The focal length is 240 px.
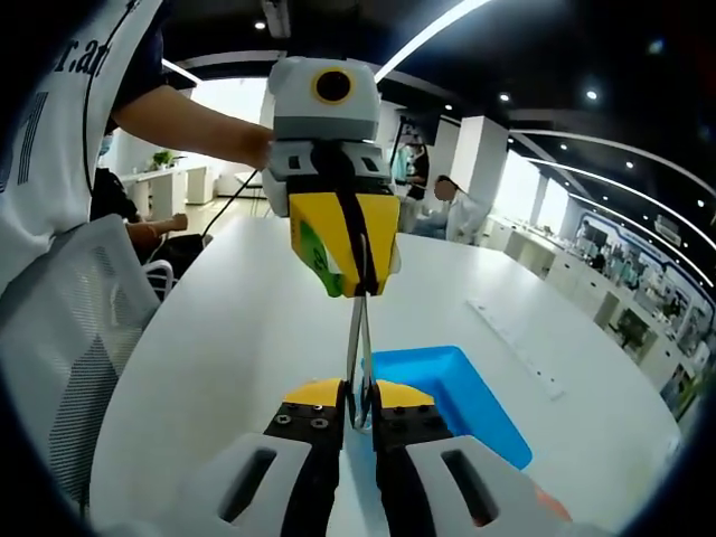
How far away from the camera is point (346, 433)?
7.27 inches

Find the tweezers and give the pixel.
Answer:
(358,336)

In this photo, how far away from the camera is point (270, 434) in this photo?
0.198 feet

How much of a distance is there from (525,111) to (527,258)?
2240 millimetres

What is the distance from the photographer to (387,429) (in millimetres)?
68

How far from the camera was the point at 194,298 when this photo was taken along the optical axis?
0.986 feet

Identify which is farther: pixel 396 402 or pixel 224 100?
pixel 224 100

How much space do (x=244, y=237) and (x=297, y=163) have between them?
1.653ft

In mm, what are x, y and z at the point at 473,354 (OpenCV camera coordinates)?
(175, 126, 321)

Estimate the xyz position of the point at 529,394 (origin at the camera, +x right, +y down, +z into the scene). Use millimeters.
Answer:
(249, 179, 246)

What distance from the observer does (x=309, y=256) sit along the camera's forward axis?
0.313ft

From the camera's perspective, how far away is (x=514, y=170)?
3815 millimetres

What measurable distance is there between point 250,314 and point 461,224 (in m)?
2.09

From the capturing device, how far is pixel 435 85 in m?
2.62

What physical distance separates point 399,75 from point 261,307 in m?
3.90

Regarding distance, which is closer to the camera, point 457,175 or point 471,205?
point 471,205

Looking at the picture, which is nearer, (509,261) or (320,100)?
(320,100)

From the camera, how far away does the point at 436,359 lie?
9.76 inches
